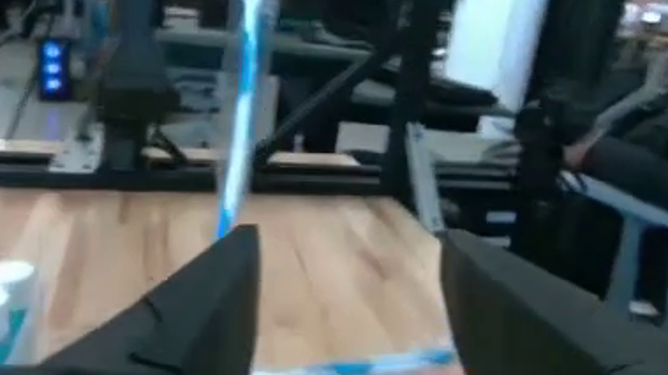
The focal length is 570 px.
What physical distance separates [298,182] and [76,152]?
0.976 ft

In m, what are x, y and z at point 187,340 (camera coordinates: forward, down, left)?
(0.064, 0.017, 0.016)

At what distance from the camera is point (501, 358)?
84 millimetres

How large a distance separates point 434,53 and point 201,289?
677mm

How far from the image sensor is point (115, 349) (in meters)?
0.061

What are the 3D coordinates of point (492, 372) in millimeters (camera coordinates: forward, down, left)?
(88, 27, -23)

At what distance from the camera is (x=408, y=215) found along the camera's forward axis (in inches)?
29.93

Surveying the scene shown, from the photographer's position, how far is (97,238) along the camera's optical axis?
23.45 inches

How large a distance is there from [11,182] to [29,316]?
1.371 ft

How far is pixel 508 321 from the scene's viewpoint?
0.081 metres

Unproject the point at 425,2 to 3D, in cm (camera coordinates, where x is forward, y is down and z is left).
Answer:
(68.7, -22.5, -11.0)

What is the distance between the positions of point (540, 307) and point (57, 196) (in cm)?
71.4

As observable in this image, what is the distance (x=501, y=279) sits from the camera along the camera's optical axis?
8.5 cm

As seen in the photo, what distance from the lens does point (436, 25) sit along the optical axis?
2.287 ft

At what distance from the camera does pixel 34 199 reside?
26.30 inches

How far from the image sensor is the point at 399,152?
2.523ft
